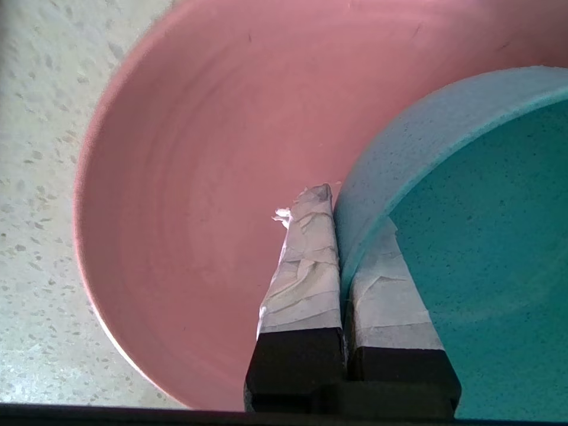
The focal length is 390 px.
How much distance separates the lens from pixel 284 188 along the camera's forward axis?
0.15 metres

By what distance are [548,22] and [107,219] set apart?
161 mm

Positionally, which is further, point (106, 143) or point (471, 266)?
point (471, 266)

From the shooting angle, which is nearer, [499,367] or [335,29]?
[335,29]

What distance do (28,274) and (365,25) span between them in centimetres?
17.5

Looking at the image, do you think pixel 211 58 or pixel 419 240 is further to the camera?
pixel 419 240

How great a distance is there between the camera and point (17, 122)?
145mm

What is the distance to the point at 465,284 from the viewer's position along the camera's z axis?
171 millimetres

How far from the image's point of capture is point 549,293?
16.4 centimetres

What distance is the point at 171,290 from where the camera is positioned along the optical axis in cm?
16.0

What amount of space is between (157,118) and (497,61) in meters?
0.12

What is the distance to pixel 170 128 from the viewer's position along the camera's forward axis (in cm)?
13.6

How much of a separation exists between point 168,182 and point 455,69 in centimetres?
11.1

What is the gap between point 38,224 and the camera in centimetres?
16.5

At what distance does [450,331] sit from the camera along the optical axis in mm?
172

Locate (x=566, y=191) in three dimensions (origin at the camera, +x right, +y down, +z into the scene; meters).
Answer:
(0.113, -0.009, 0.150)

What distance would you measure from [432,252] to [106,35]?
15.0 centimetres

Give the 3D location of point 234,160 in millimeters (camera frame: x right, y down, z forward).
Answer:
(-19, -20, 147)

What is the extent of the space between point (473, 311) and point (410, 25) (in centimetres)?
12.6

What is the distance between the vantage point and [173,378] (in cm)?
16.2

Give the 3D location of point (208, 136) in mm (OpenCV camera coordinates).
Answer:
(-27, -28, 141)
